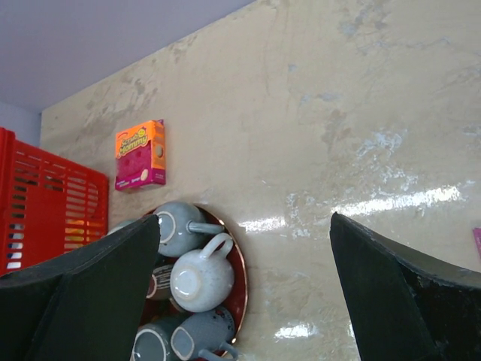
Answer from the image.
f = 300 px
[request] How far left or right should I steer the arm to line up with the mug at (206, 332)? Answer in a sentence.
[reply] Compared with the fingertips, the mug at (206, 332) sits off to the side by 5.9 centimetres to the left.
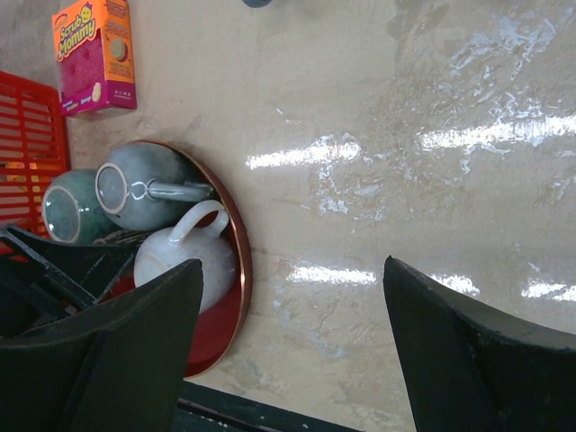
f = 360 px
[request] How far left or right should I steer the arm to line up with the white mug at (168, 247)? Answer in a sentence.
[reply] Compared with the fingertips, the white mug at (168, 247) sits off to the side by 12.0 centimetres to the left.
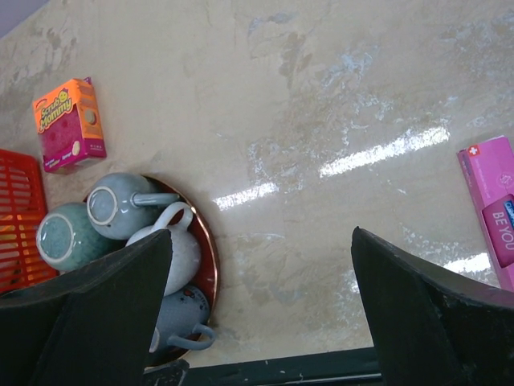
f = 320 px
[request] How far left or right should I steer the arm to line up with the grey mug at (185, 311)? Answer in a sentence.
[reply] Compared with the fingertips, the grey mug at (185, 311) sits off to the side by 10.3 centimetres to the left.
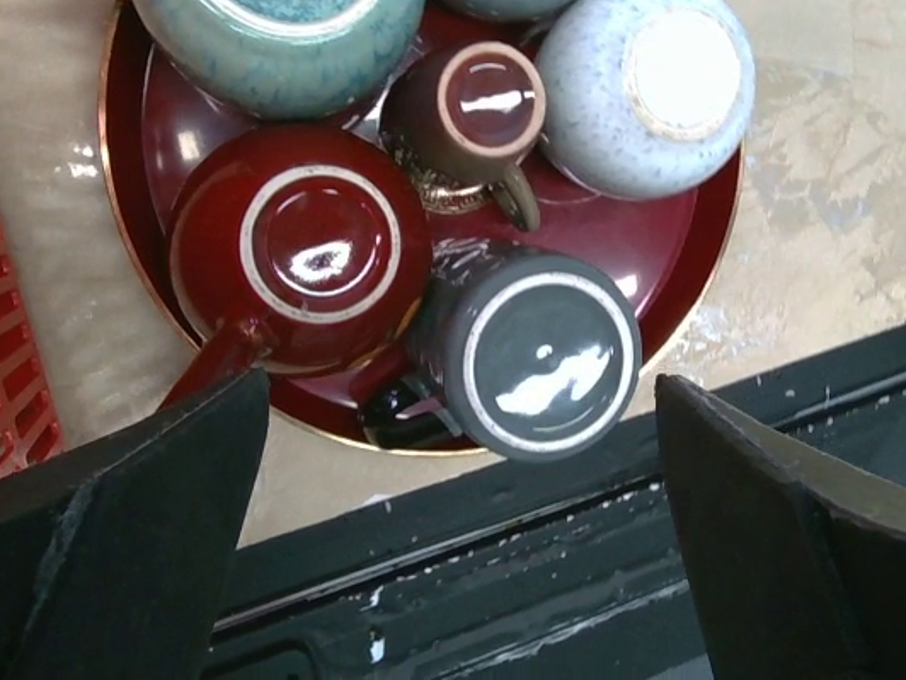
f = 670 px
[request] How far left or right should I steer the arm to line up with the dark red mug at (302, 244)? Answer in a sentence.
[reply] Compared with the fingertips, the dark red mug at (302, 244) sits off to the side by 5.8 centimetres to the left.
